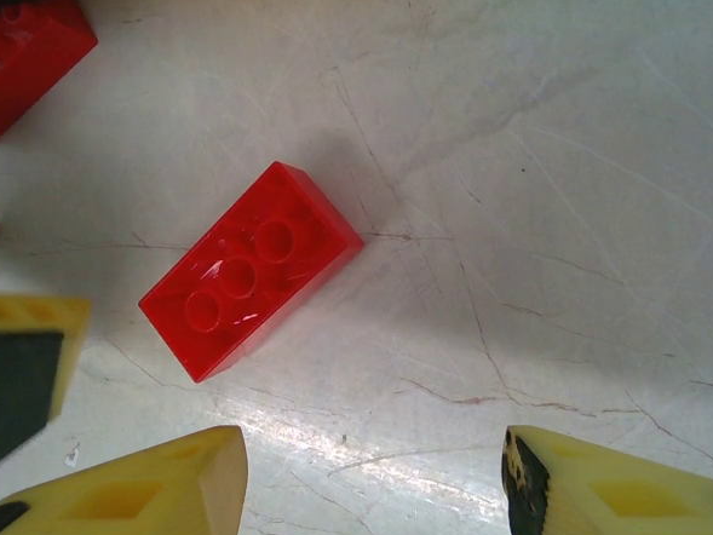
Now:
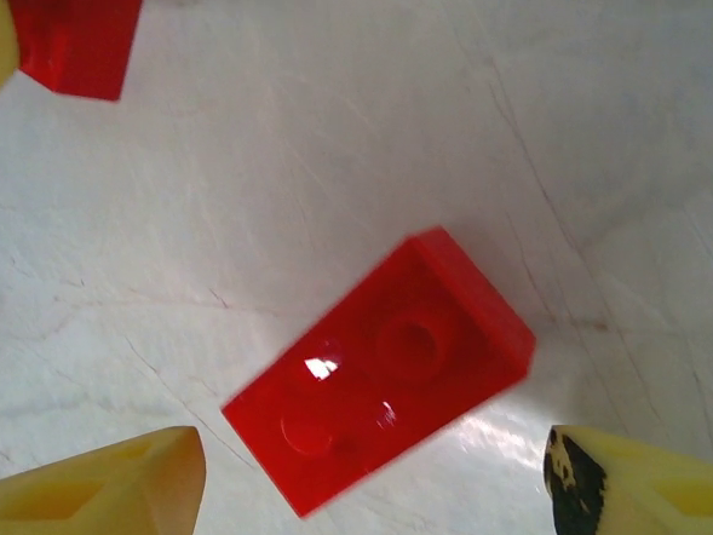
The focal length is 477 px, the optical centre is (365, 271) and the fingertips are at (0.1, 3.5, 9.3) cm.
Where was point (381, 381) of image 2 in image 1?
[256, 266]
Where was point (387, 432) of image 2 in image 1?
[260, 303]
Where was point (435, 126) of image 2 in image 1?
[302, 108]
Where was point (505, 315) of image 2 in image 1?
[342, 222]
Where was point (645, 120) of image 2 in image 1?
[424, 105]
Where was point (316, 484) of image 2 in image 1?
[208, 353]
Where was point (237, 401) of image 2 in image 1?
[152, 295]
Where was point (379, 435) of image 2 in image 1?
[254, 306]
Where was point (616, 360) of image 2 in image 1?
[416, 259]
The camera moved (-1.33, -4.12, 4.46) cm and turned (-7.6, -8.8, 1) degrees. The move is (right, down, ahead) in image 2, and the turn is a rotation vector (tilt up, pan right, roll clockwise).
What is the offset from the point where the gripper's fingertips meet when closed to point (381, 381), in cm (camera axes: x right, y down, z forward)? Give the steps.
In image 1: (256, 266)
Lens distortion: small
Without the rotation = (256, 266) rotated by (7.6, 8.8, -1) degrees = (330, 204)
Parallax in y = 204 - 381 = -177 px
Pixels from centre = 204 - 271 = -67 px
Depth = (focal length · move down - pixels from centre · move ahead) / parallax = (477 · (-4.12) - (-67) · 4.46) / (-177) = (-1965.24 - (-298.82)) / (-177) = -1666.42 / (-177) = 9.4 cm
Right of the camera = (x - centre x) · depth / focal length = (381 - 365) · 9.4 / 477 = 0.3 cm
Down from the camera = (y - centre y) · depth / focal length = (381 - 271) · 9.4 / 477 = 2.2 cm
From the fingertips = (right, down, depth) - fingertips = (0.3, 2.2, 9.4) - (0.1, 3.5, 9.3) = (0.2, -1.3, 0.1) cm
If I closed now, would that point be between the fingertips? maybe
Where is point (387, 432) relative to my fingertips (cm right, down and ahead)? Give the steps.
In image 1: (260, 303)
Lens distortion: small
Without the rotation = (260, 303) rotated by (7.6, 8.8, -1) degrees = (335, 241)
Parallax in y = 241 - 432 = -191 px
Pixels from centre = 241 - 271 = -30 px
Depth = (focal length · move down - pixels from centre · move ahead) / parallax = (477 · (-4.12) - (-30) · 4.46) / (-191) = (-1965.24 - (-133.8)) / (-191) = -1831.44 / (-191) = 9.6 cm
Right of the camera = (x - centre x) · depth / focal length = (387 - 365) · 9.6 / 477 = 0.4 cm
Down from the camera = (y - centre y) · depth / focal length = (432 - 271) · 9.6 / 477 = 3.2 cm
From the fingertips = (right, down, depth) - fingertips = (0.4, 3.2, 9.6) - (0.1, 3.5, 9.3) = (0.3, -0.3, 0.3) cm
If I closed now, would that point be between the fingertips? yes
